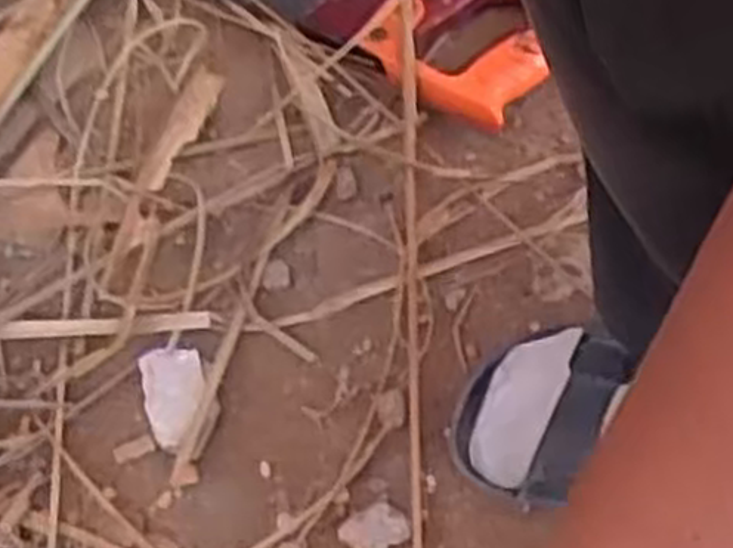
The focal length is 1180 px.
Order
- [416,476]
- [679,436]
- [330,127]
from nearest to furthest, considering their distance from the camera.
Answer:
[679,436], [416,476], [330,127]

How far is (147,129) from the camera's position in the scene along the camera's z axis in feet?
2.49

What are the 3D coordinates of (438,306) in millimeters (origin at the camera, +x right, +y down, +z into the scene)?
(43, 19, 695)

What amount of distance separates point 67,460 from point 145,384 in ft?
0.19

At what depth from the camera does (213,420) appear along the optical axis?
0.67 m

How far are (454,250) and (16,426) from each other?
0.890ft

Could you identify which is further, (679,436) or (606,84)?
(606,84)

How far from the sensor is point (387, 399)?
0.66 metres

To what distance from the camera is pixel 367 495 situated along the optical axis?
0.66 meters

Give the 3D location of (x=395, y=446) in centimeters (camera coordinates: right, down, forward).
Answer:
(1.6, 9.7, 65.8)

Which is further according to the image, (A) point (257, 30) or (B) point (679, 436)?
(A) point (257, 30)

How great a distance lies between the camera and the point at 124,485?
2.157 ft

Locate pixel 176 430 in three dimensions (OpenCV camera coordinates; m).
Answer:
(-0.106, 0.088, 0.665)

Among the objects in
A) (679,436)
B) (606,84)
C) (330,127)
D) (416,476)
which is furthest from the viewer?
(330,127)

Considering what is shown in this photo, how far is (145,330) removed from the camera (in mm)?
668

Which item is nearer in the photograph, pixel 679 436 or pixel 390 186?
pixel 679 436

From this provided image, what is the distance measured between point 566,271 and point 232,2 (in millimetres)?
285

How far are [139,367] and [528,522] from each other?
236mm

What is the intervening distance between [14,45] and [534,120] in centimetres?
33.0

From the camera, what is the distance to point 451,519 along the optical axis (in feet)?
2.12

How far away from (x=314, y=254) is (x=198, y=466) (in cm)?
14.3

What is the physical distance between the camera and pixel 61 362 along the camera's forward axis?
27.04 inches

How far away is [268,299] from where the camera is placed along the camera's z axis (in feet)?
2.29
